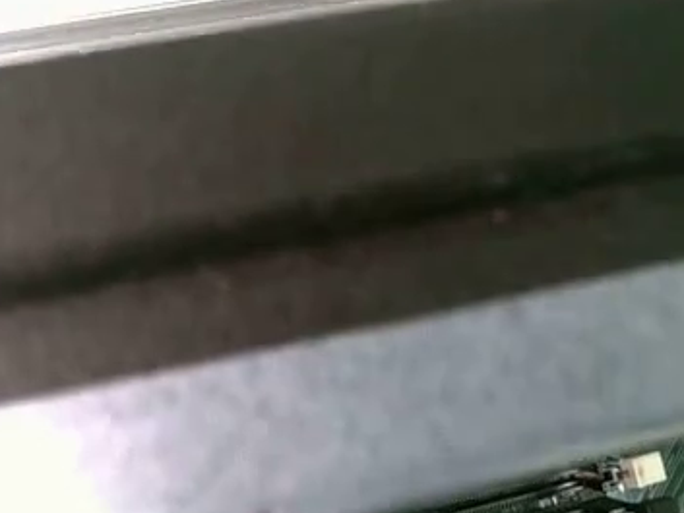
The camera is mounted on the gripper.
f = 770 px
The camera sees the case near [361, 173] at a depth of 2.8 cm.
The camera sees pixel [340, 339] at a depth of 2.7 cm.
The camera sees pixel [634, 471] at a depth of 16.1 cm.
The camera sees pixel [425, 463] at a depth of 2.8 cm.
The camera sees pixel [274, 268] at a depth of 2.7 cm.
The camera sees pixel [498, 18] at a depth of 2.9 cm.
